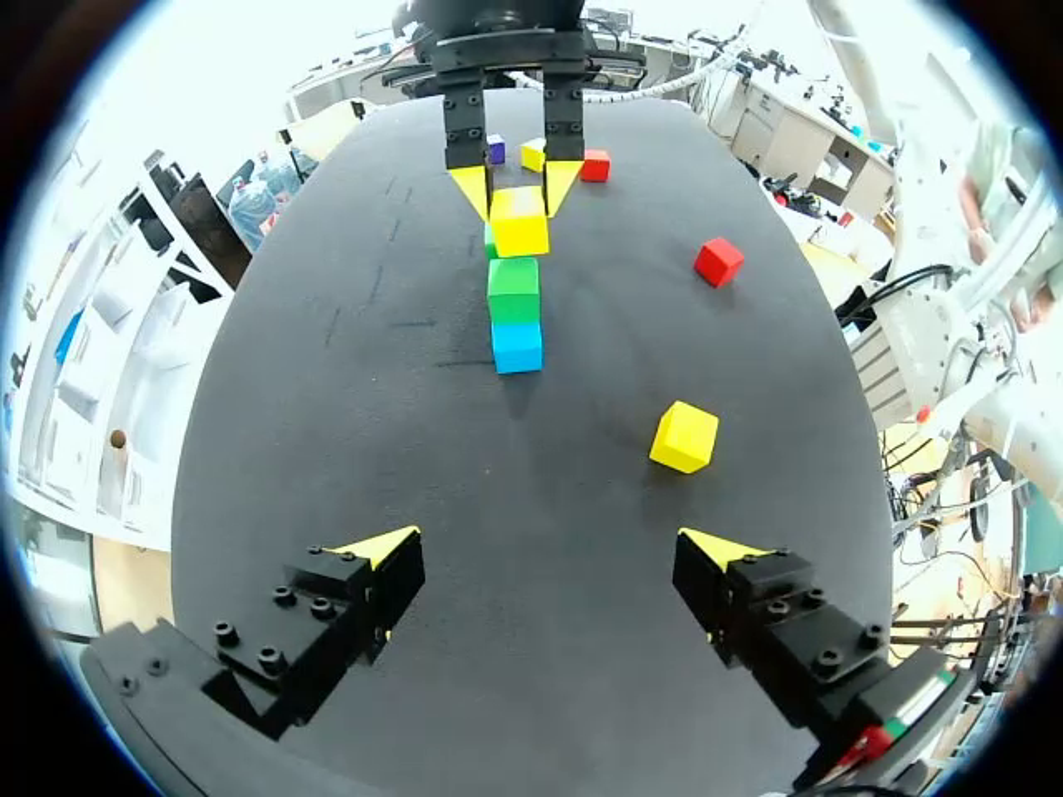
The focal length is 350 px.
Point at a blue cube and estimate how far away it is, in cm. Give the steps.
Pixel: (515, 341)
Edge pixels: (494, 349), (542, 346)
Size in the image = √((542 - 494)² + (349 - 346)²) = 48 px
Real size ≈ 3.0 cm
Distance from the camera = focal length · real size / size in the image = 350 · 3.0 / 48 = 21.9 cm
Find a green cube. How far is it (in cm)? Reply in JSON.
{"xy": [510, 274], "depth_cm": 19.6}
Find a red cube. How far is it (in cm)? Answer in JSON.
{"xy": [718, 264], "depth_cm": 25.8}
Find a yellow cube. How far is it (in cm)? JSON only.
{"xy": [685, 440], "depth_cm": 19.2}
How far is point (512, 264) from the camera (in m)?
0.20
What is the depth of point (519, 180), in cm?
33.3
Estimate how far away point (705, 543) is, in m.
0.09
